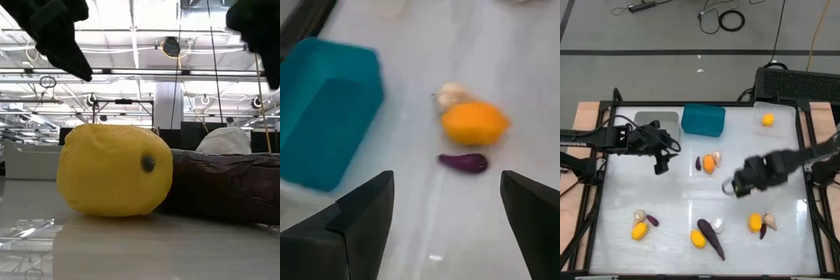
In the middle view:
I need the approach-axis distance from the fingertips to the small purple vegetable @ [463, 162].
0.165 m
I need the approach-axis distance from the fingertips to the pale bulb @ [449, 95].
0.208 m
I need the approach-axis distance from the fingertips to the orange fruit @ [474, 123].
0.167 m
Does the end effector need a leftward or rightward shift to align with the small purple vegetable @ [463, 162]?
Right
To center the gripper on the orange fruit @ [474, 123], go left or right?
Right
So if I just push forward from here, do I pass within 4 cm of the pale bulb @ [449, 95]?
Yes
